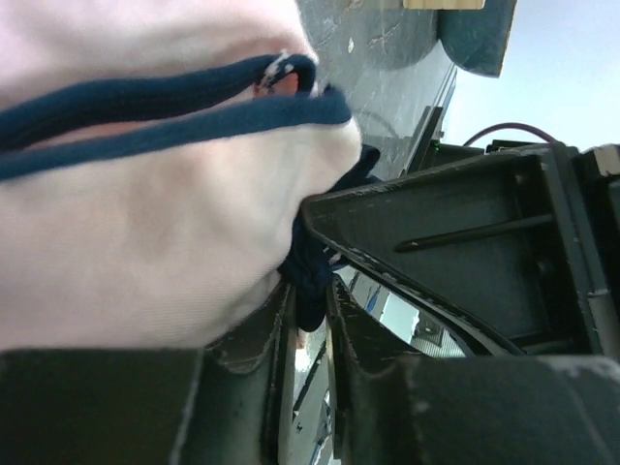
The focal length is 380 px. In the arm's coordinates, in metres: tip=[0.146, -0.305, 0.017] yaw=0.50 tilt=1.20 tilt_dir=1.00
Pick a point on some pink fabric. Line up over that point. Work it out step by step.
Pink fabric: at (151, 249)
Spot straight below the gripper: (311, 281)
Offset right in the picture ~ -0.064 m
Offset up in the picture ~ 0.042 m
Picture right, in the arm's axes = (cos(yaw), sin(yaw)) = (cos(0.50), sin(0.50)) = (0.878, 0.479)
Picture up, in the arm's axes = (-sin(yaw), cos(yaw)) = (-0.479, 0.878)
Move = offset right * picture right + offset up * picture up = -0.064 * (0.878, 0.479) + 0.042 * (-0.479, 0.878) = (-0.076, 0.006) m
Target = tip + move = (0.146, -0.305) + (-0.076, 0.006) = (0.070, -0.299) m
Length of the move = sqrt((-0.076)**2 + 0.006**2) = 0.076 m
Lined up to begin with (within 0.02 m)? 0.076 >= 0.02, so no
